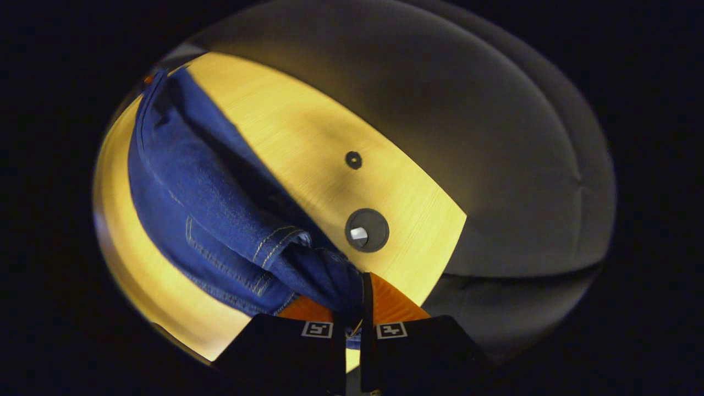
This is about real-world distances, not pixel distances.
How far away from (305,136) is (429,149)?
16.4cm

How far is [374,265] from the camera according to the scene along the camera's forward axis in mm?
187

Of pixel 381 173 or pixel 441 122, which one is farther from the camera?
pixel 381 173

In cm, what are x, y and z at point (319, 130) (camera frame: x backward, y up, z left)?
(-21.5, 11.0, 4.5)

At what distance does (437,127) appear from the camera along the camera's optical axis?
170mm

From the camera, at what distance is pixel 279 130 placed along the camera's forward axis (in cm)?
19.3

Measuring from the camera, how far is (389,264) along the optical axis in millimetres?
193

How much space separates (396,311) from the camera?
0.080m

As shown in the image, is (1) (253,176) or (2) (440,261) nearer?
(1) (253,176)

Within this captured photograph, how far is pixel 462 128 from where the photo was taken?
14.6 cm

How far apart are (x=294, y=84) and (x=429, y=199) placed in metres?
0.302

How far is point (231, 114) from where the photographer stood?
171 mm

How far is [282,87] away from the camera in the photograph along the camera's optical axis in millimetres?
209

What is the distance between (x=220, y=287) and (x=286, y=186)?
0.142 metres

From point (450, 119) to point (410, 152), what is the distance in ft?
0.322

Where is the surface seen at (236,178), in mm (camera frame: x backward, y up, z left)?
(-156, 29, 123)

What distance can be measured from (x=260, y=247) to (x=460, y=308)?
0.537 meters

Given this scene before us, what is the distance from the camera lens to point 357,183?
211 millimetres

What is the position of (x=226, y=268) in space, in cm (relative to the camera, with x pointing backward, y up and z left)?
(-11.8, -6.8, 11.4)
